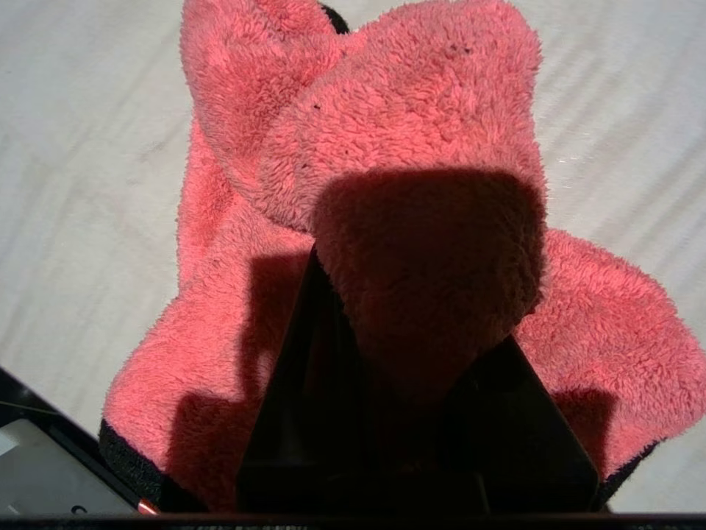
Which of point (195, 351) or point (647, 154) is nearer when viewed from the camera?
point (195, 351)

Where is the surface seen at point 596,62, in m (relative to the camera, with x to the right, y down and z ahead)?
(0.078, -0.065, 0.151)

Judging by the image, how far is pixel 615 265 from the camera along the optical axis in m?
0.121

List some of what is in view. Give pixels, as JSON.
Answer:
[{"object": "fluffy pink microfibre cloth", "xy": [393, 169]}]

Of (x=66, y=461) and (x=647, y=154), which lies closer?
(x=647, y=154)

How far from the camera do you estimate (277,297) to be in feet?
0.383

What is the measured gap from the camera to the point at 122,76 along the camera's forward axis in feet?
0.504

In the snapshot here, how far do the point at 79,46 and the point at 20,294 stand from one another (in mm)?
89

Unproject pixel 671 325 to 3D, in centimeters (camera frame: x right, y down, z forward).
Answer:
(7.9, 1.5, 11.6)

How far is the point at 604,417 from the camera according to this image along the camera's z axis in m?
0.111

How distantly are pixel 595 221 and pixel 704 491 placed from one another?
9.6 cm

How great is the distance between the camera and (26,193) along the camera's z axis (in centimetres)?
16.2

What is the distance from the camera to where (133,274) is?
0.528ft

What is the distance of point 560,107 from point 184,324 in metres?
0.132

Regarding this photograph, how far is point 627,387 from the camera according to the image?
0.365 feet

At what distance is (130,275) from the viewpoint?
16.1 cm

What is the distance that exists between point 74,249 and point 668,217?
19.9 centimetres

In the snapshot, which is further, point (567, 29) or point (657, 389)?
point (567, 29)
